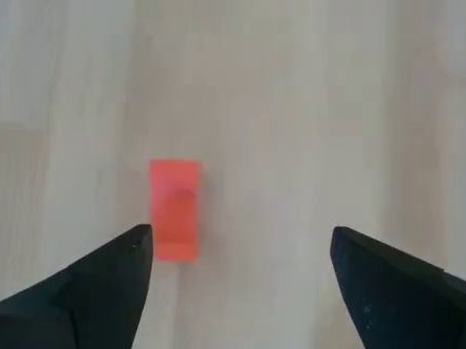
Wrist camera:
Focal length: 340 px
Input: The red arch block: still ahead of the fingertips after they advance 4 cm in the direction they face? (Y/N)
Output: Y
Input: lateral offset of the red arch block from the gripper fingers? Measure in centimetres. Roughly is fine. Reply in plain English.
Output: I'd say 3 cm left.
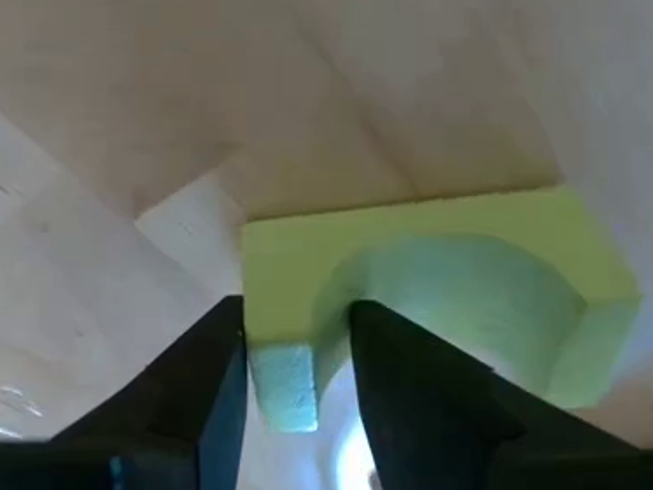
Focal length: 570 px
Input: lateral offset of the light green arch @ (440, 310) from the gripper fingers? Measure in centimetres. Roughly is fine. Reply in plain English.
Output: I'd say 3 cm right.
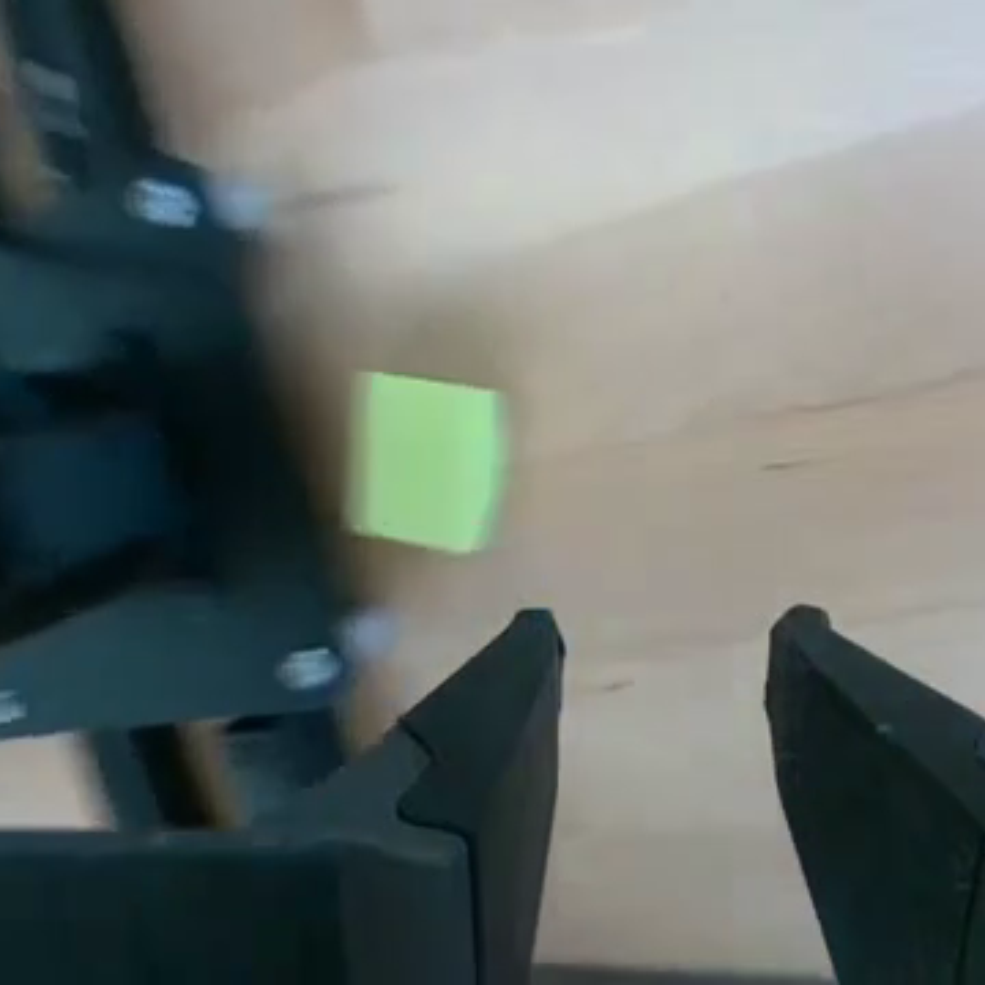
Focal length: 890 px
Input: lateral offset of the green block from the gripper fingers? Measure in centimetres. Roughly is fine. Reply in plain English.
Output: I'd say 4 cm left.
